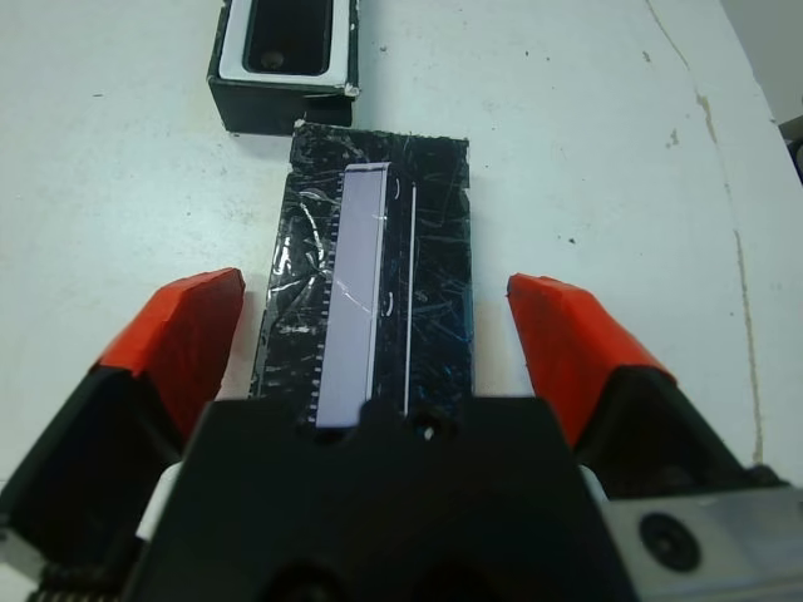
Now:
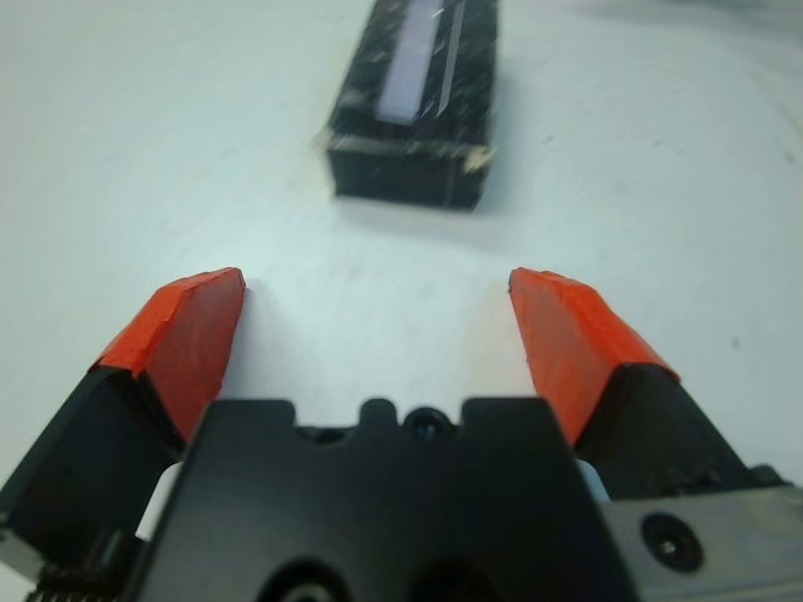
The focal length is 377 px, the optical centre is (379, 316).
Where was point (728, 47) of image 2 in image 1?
out of view
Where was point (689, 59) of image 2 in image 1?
out of view
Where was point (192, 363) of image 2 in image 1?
on the gripper
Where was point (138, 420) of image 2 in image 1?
on the gripper
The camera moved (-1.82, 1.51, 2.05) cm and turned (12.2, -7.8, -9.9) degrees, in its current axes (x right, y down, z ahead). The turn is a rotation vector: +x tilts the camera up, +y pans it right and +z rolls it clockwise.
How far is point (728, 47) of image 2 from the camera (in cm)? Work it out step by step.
Same point in image 1: out of view, so can't triangulate
Estimated depth ≈ 21.4 cm
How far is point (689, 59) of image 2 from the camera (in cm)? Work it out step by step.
Same point in image 1: out of view, so can't triangulate
Estimated depth ≈ 20.3 cm
